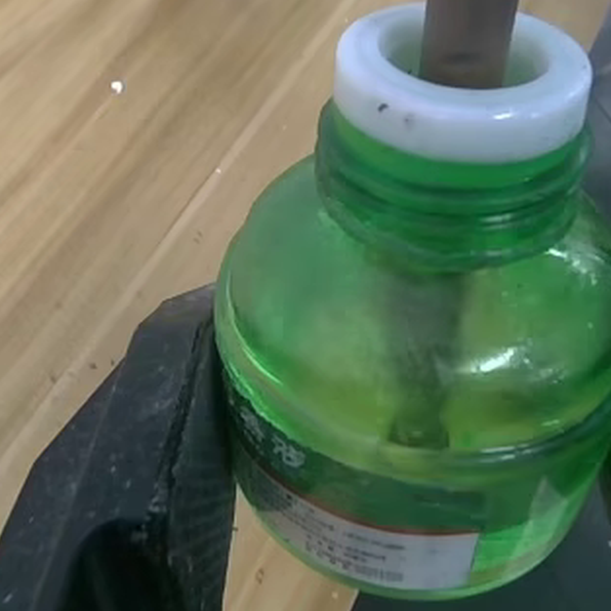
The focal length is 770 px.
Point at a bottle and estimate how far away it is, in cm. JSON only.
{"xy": [430, 336], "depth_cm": 6.5}
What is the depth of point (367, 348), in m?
0.066
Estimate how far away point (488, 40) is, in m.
0.064
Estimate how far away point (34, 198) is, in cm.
25.1
